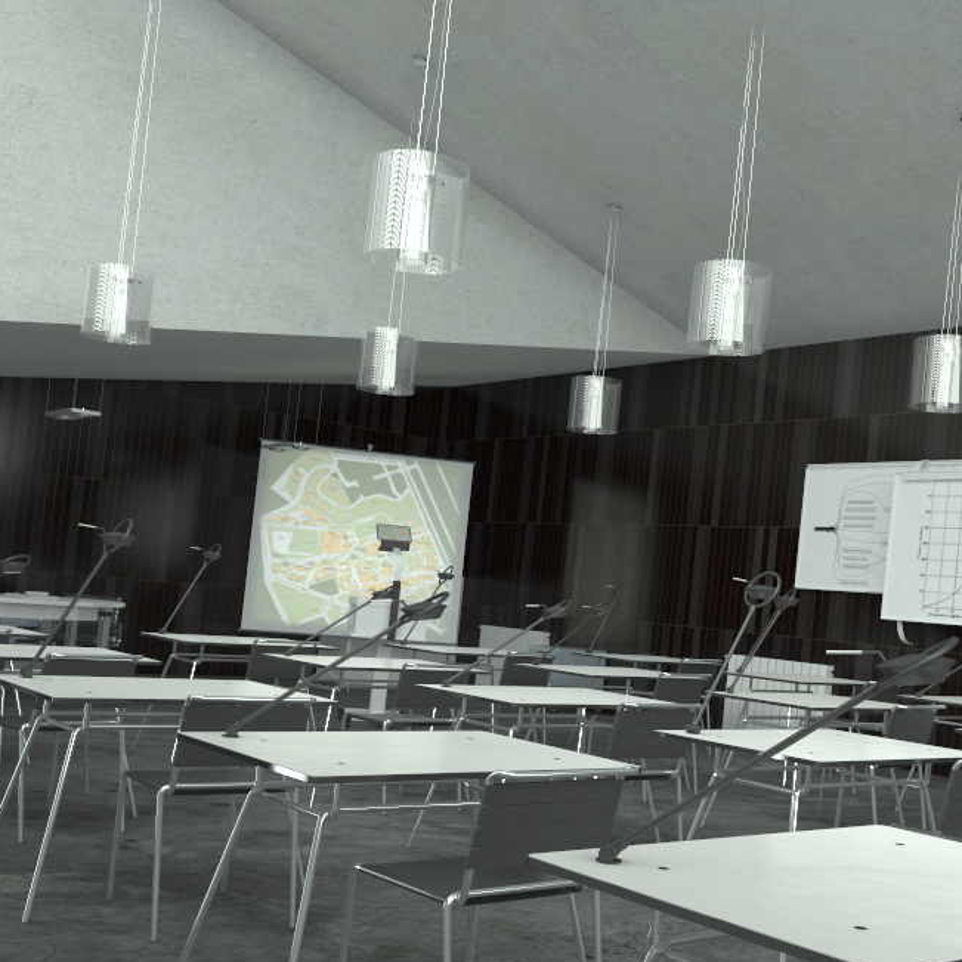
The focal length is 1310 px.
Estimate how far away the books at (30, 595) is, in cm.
923.5
